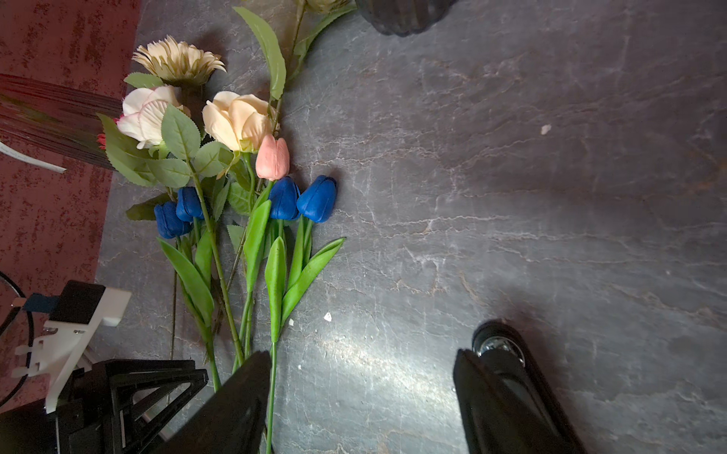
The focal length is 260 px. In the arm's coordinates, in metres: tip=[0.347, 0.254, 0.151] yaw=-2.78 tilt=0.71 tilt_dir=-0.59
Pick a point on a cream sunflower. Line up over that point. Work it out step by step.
Cream sunflower: at (176, 58)
Spot straight below the gripper: (433, 301)
Offset right in the image ~ -0.292 m
Offset up in the image ~ 0.258 m
Image right, in the arm's axes = (cos(yaw), sin(yaw)) = (cos(-2.78), sin(-2.78)) = (-0.935, -0.354)
Image up, in the arm's axes = (-sin(yaw), cos(yaw)) = (0.354, -0.935)
Move = offset right * image right + offset up * image up = -0.292 * (-0.935, -0.354) + 0.258 * (0.354, -0.935) = (0.364, -0.138) m
New position = tip + move = (0.347, 0.254) + (0.364, -0.138) = (0.711, 0.116) m
Distance to move = sqrt(0.364**2 + (-0.138)**2) = 0.389 m
Lined up before the move (within 0.02 m)? 0.389 >= 0.02, so no
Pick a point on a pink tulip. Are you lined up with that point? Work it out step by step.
Pink tulip: at (272, 157)
Spot straight below the gripper: (433, 301)
Offset right in the image ~ -0.153 m
Offset up in the image ~ 0.129 m
Image right, in the arm's axes = (cos(yaw), sin(yaw)) = (cos(-2.78), sin(-2.78)) = (-0.935, -0.354)
Image up, in the arm's axes = (-sin(yaw), cos(yaw)) = (0.354, -0.935)
Move = offset right * image right + offset up * image up = -0.153 * (-0.935, -0.354) + 0.129 * (0.354, -0.935) = (0.189, -0.066) m
New position = tip + move = (0.347, 0.254) + (0.189, -0.066) = (0.536, 0.188) m
Distance to move = sqrt(0.189**2 + (-0.066)**2) = 0.200 m
Lined up (within 0.02 m)? 0.200 >= 0.02, so no
